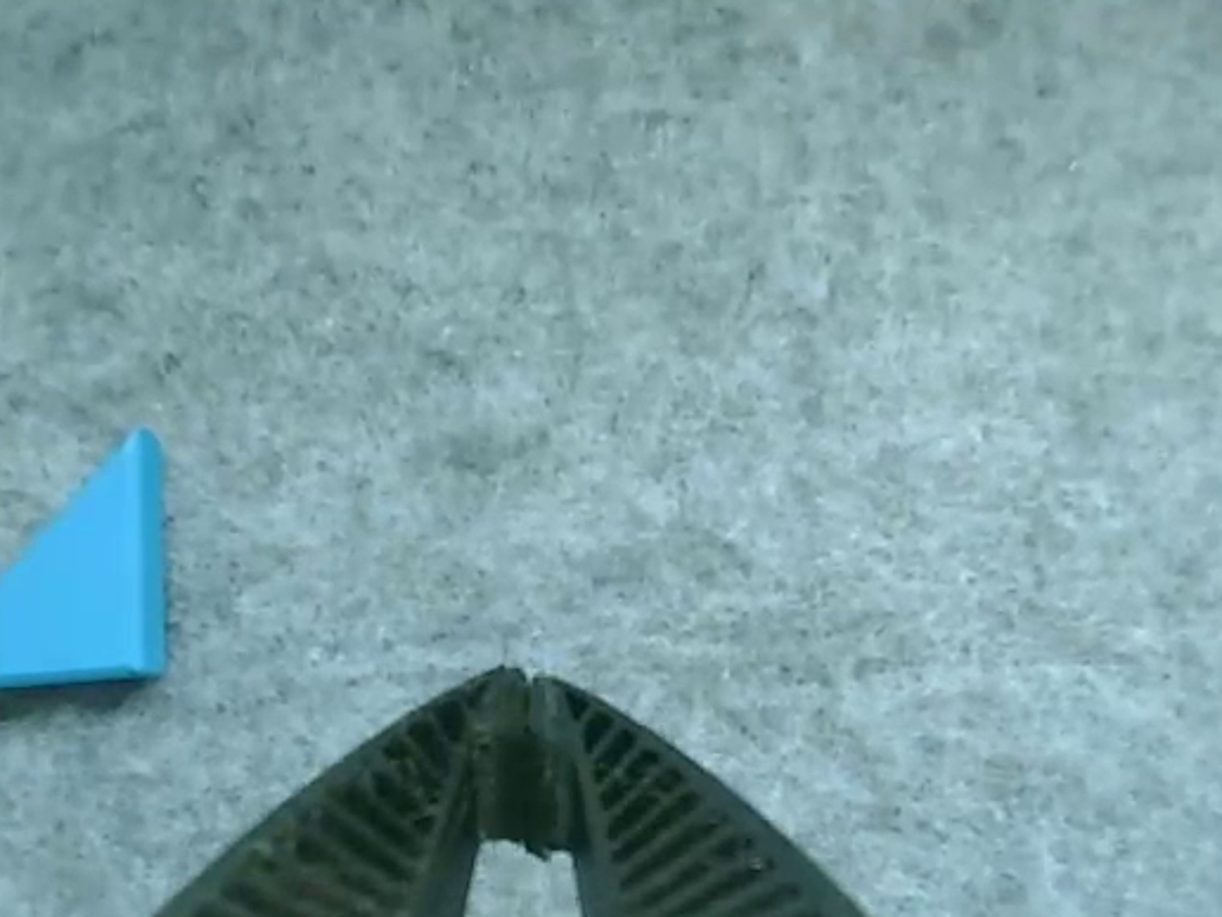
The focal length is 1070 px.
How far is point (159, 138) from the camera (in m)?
0.17
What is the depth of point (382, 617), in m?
0.15
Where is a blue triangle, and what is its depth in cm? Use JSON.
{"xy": [74, 614], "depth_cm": 14.6}
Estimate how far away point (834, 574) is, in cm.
15.7
